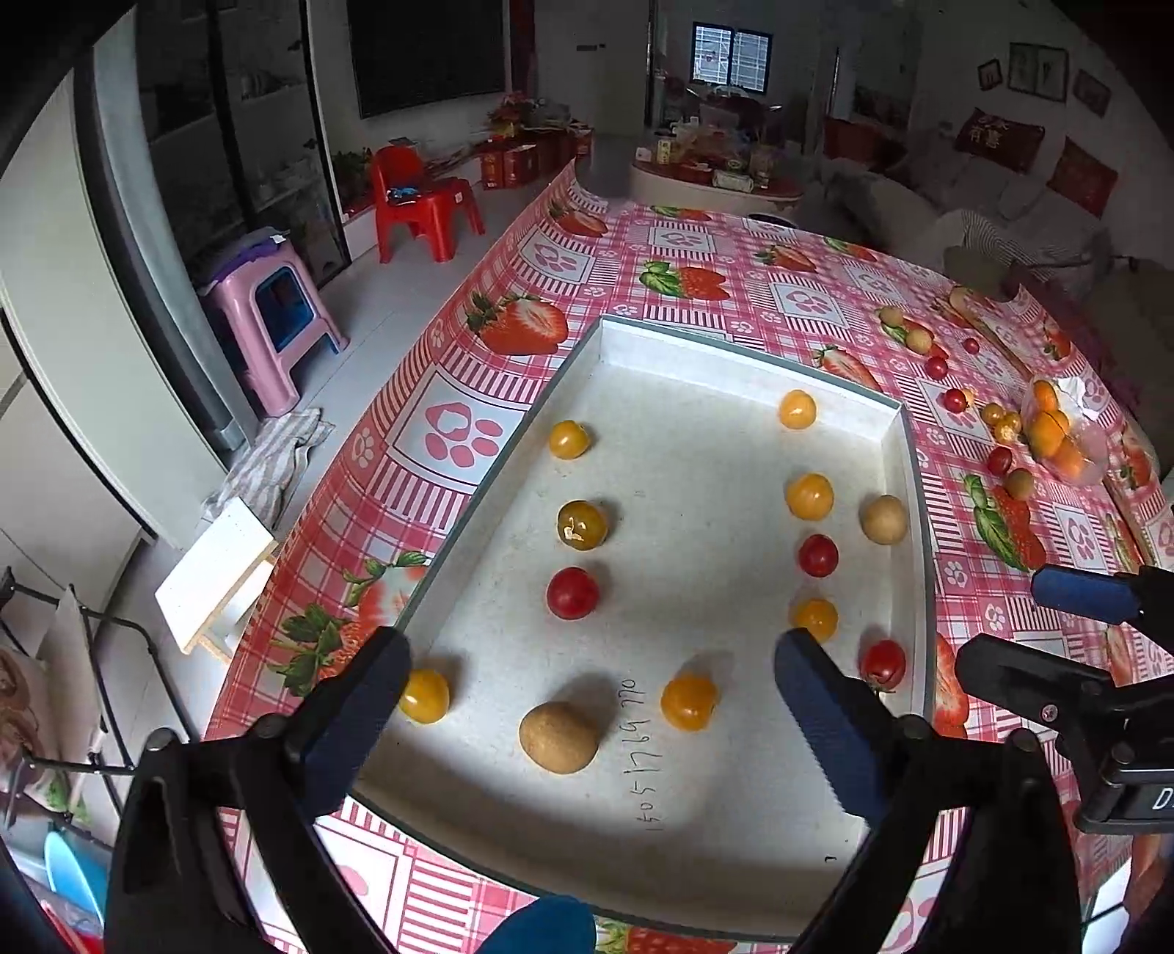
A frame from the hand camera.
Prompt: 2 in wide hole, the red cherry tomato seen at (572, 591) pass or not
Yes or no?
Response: Yes

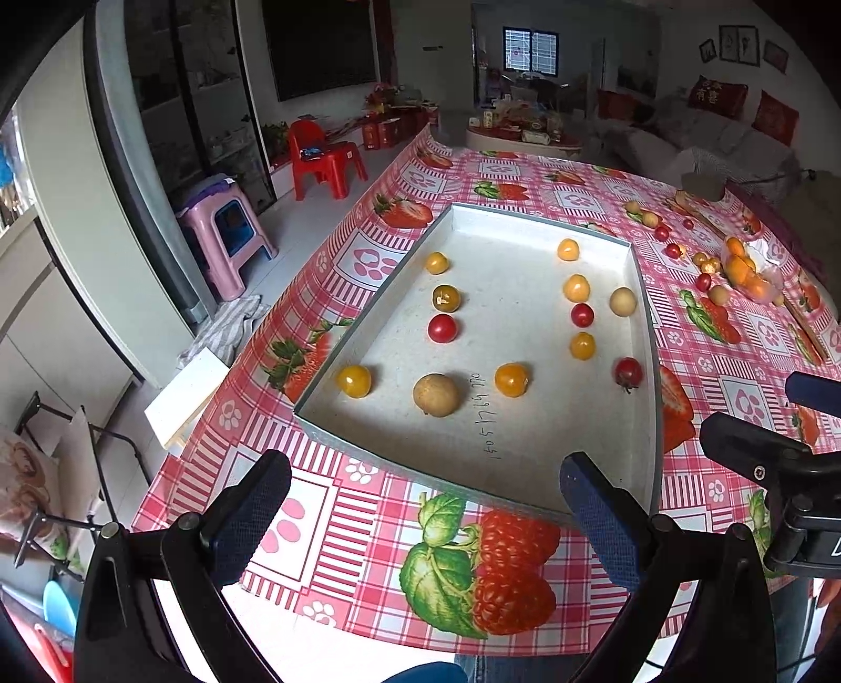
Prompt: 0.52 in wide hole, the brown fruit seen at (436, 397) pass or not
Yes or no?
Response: No

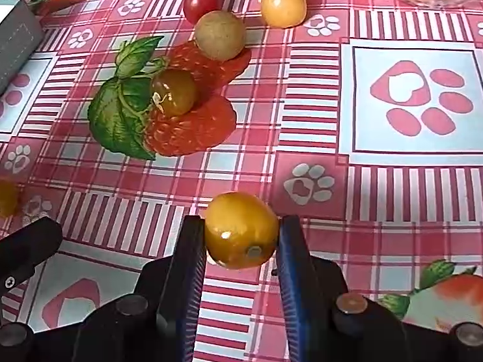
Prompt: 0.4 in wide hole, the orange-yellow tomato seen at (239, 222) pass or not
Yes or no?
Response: No

